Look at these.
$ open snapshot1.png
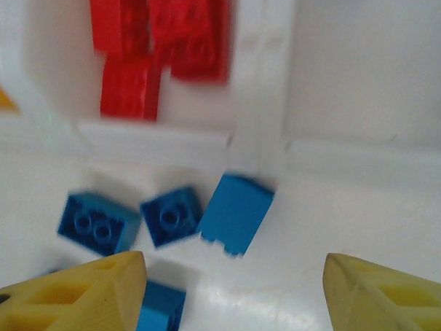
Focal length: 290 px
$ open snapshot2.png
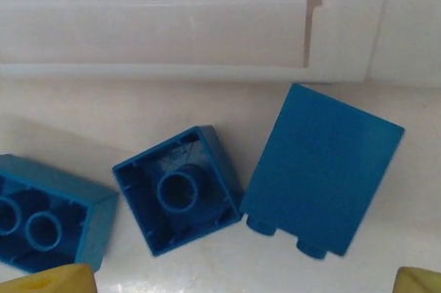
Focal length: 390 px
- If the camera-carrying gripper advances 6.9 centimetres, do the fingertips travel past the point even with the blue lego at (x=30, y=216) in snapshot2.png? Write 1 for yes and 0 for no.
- 1
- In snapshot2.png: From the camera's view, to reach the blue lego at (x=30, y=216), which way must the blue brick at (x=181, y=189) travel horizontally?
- left
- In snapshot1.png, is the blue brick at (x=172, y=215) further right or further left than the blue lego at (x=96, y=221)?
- right
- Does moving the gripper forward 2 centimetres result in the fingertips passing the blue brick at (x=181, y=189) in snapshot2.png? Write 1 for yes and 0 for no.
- 0
